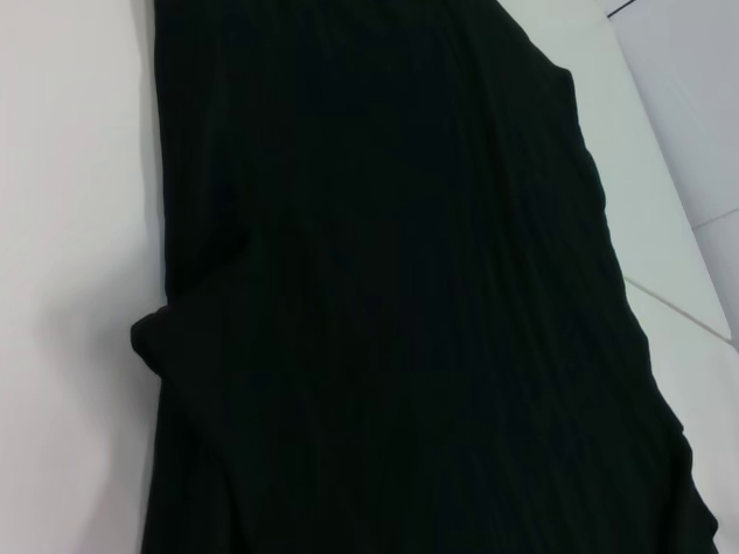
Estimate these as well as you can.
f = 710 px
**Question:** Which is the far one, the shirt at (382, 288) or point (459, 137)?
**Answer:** point (459, 137)

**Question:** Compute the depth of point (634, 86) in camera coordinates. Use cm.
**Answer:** 106.4

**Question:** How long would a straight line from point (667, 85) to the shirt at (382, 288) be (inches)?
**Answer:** 33.8

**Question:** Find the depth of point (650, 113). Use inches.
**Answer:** 41.6

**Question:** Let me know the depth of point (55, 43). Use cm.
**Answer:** 27.0

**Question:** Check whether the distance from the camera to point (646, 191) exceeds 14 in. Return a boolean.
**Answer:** True

